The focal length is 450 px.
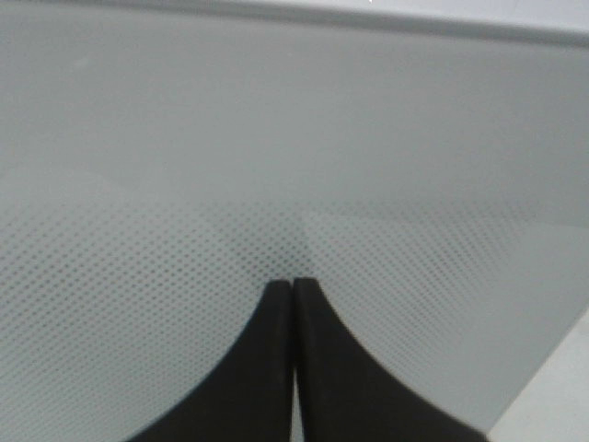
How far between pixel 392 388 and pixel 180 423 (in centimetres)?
3.2

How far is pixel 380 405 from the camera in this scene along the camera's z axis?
6.5cm

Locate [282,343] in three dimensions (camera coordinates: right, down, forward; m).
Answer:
(-0.002, 0.028, 0.088)

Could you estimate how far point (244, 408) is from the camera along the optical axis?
66mm

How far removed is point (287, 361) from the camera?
0.091 metres

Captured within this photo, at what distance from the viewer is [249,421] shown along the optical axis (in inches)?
2.46

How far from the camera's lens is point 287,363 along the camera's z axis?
0.296 ft

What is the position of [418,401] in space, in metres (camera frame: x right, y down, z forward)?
(0.018, 0.029, 0.066)

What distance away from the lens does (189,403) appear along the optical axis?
69 millimetres

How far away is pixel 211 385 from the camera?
7.4cm

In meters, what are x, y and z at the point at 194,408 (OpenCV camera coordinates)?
(-0.014, 0.030, 0.067)

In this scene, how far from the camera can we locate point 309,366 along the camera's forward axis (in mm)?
80

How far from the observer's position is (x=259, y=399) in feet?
0.225

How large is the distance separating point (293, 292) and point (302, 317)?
1.3 centimetres
